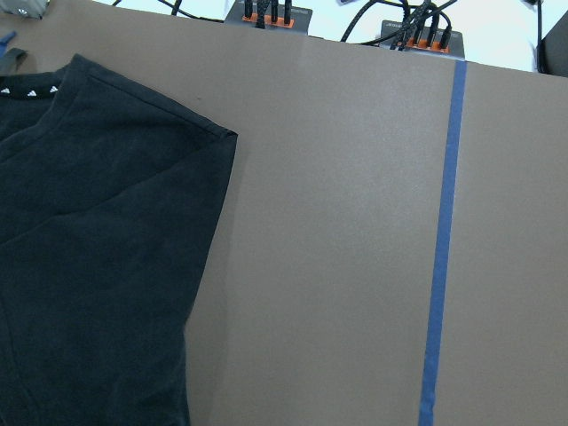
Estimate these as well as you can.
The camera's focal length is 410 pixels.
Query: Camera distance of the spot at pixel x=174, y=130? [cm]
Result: 33.6 cm.
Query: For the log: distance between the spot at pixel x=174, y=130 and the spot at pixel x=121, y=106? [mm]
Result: 50 mm.
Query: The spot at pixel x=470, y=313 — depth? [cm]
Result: 29.8 cm.
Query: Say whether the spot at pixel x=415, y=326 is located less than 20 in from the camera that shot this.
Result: Yes.
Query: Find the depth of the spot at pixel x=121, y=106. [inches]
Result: 13.4 in.
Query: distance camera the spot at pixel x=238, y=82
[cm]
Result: 35.4 cm.
